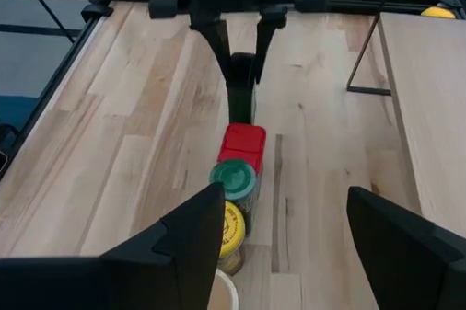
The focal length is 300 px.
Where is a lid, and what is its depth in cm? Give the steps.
Pixel: (233, 236)
Opposite edges: (231, 253), (236, 208)
Size in pixels = √((236 - 231)² + (253 - 208)²) = 45 px
Real size ≈ 3.9 cm
Depth = focal length × real size / size in pixels = 300 × 3.9 / 45 = 26.0 cm
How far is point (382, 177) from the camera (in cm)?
41.2
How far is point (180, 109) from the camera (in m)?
0.47
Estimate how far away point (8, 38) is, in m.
1.71
